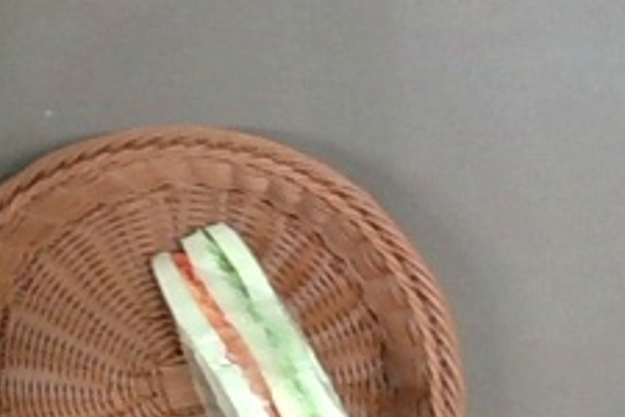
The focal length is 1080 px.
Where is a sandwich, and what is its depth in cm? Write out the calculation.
Pixel: (279, 415)
Opposite edges: (200, 391), (305, 339)
Apparent size = √((305 − 200)² + (391 − 339)²) = 117 px
Physical size ≈ 5.9 cm
Distance from the camera = focal length × physical size ÷ apparent size = 1080 × 5.9 ÷ 117 = 54.5 cm
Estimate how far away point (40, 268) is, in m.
0.603
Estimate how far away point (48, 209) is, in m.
0.576
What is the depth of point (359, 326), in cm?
58.8
